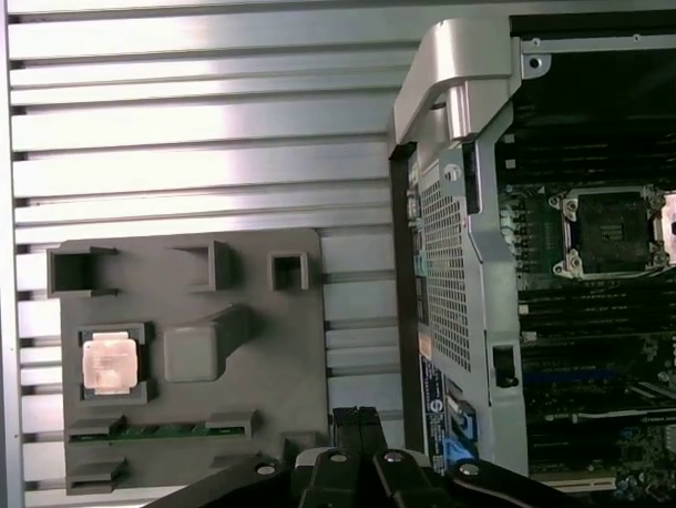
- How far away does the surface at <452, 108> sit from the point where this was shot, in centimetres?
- 22.0 centimetres
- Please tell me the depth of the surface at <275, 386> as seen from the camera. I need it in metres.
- 0.366 metres
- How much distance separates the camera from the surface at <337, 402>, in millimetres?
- 371 millimetres
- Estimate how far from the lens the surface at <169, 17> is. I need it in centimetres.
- 37.8 centimetres
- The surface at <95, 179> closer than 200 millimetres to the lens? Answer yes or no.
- no
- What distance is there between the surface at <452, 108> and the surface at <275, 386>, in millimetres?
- 258 millimetres
